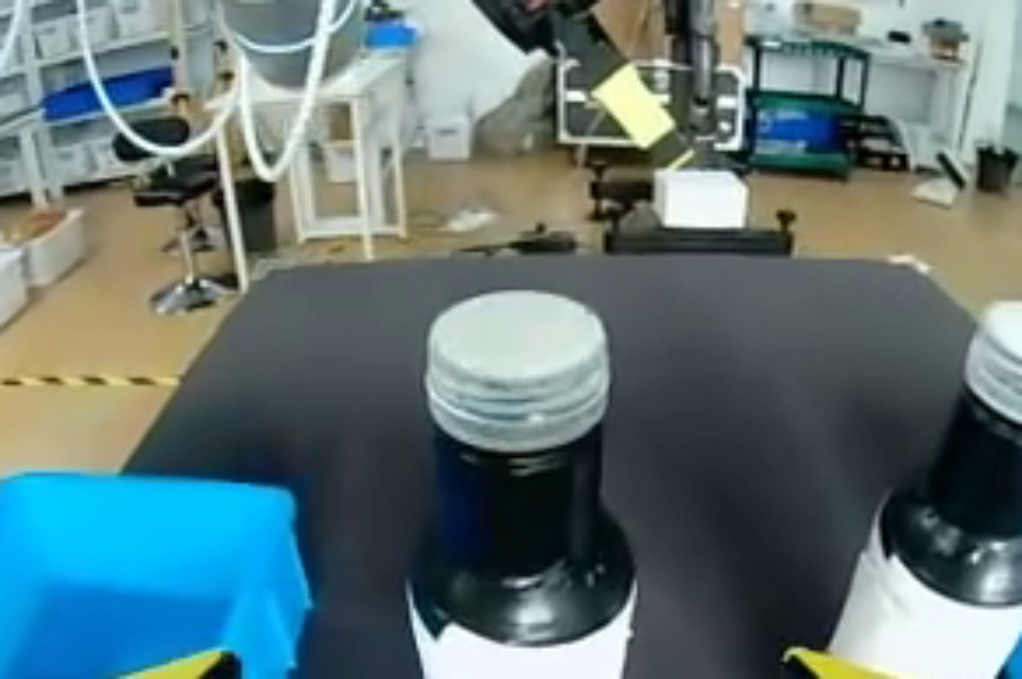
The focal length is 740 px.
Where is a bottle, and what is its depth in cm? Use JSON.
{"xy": [526, 586], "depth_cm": 17.0}
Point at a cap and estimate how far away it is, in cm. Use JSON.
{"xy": [519, 358], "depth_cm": 14.9}
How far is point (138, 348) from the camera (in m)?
2.120
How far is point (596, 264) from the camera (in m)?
0.696
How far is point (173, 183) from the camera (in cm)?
229.7
